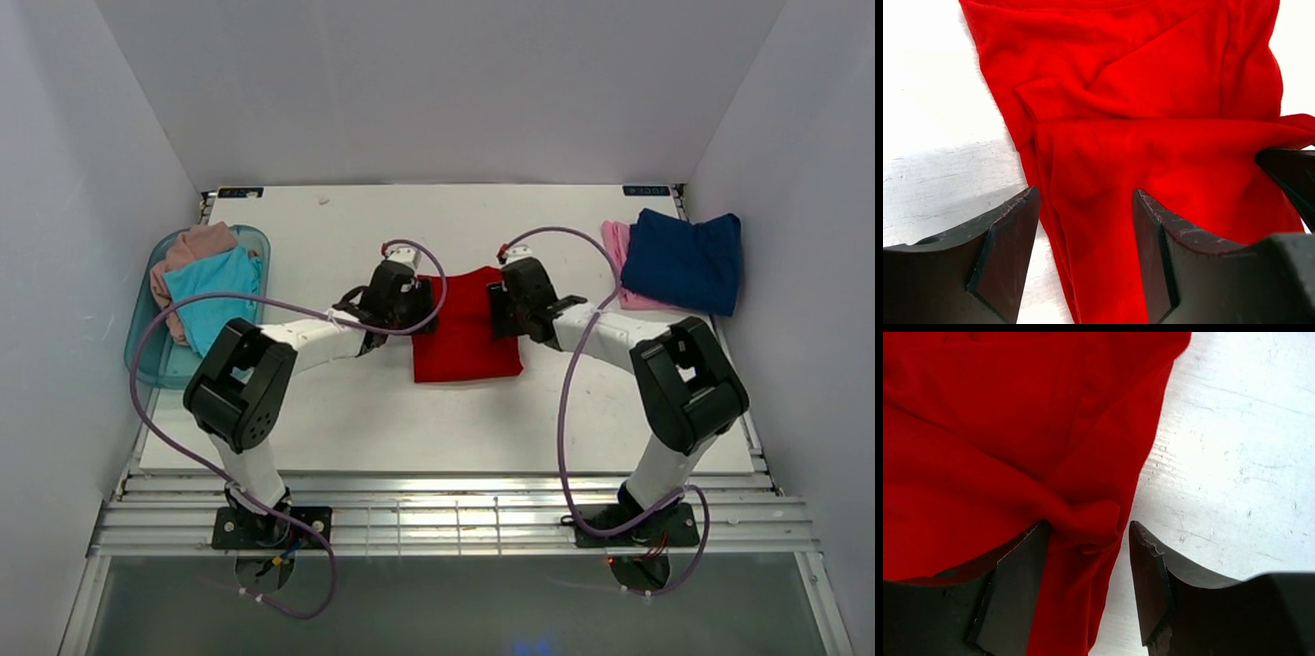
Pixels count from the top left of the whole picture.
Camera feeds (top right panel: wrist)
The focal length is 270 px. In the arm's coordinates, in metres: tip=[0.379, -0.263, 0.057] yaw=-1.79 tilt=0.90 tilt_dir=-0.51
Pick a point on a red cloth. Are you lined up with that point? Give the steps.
Red cloth: at (1153, 135)
Where the gripper would land if lowered vertically: (1077, 191)
Gap right in the picture ≈ 0.046 m
Gap up in the picture ≈ 0.034 m
Picture right, in the arm's axes = (cos(yaw), sin(yaw)) = (cos(-1.79), sin(-1.79)) = (-0.217, -0.976)
Picture up, in the arm's axes = (-sin(yaw), cos(yaw)) = (0.976, -0.217)
Move = gap right × picture right + gap up × picture up = 0.046 × (-0.217, -0.976) + 0.034 × (0.976, -0.217) = (0.023, -0.052) m
Target = tip + move = (0.379, -0.263) + (0.023, -0.052) = (0.402, -0.315) m
Distance to move = √(0.023² + (-0.052)²) = 0.057 m
Lined up (within 0.02 m)? 0.057 ≥ 0.02, so no
